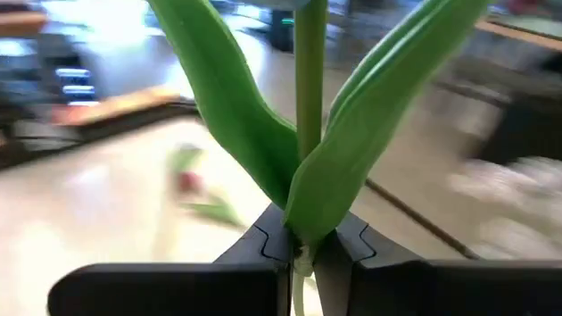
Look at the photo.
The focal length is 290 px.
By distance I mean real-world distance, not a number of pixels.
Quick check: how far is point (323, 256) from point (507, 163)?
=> 242.7 centimeters or so.
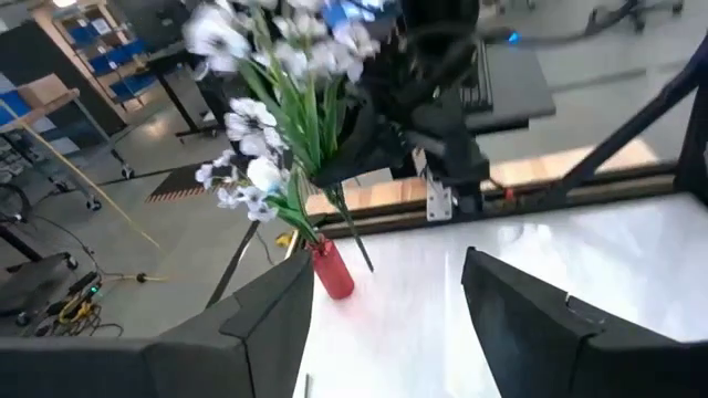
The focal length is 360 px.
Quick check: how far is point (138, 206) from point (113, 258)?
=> 69.8 centimeters or so.
